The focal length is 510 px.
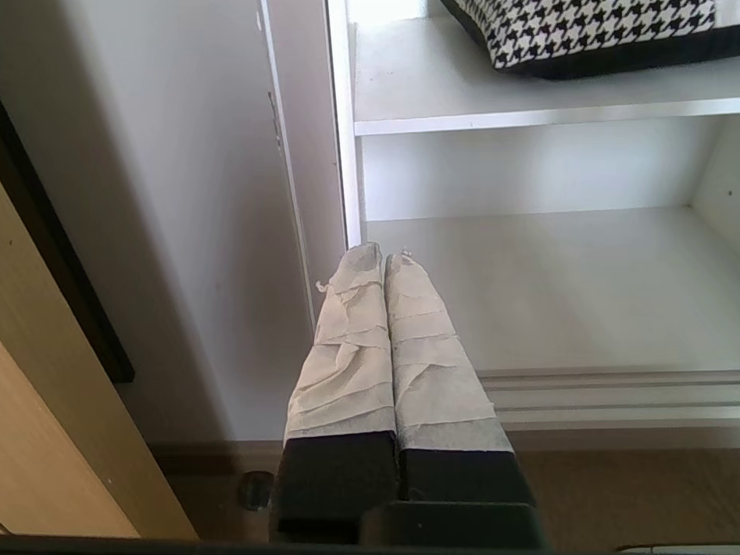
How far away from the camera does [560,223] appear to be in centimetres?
118.3

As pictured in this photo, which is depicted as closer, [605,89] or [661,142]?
[605,89]

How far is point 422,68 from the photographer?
733 millimetres

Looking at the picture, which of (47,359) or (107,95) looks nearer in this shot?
(47,359)

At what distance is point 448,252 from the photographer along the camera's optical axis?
3.722 feet

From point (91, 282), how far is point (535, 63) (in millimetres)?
579

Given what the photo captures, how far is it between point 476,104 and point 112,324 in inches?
20.89

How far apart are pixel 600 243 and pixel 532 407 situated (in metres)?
0.47

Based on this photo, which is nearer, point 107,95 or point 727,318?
point 107,95

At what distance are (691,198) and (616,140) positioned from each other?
253 millimetres

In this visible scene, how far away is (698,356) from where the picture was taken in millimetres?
903

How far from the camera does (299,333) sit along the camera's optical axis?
654mm

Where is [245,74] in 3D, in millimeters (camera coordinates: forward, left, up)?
(437, 109, 177)

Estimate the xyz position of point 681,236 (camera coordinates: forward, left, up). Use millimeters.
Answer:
(1130, -662, 87)

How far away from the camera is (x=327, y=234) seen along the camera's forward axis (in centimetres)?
56.5

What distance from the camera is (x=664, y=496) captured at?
2.596 ft

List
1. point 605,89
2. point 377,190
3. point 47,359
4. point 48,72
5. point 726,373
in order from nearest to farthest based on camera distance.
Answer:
point 47,359 < point 48,72 < point 605,89 < point 726,373 < point 377,190

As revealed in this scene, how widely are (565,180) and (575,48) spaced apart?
608 millimetres

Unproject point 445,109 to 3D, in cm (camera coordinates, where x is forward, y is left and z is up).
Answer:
(62.2, -9.0, 20.2)

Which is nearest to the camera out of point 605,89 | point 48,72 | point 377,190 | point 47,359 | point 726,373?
point 47,359

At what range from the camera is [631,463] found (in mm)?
839

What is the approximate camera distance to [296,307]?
62.4 cm

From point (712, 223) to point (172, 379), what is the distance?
3.729ft
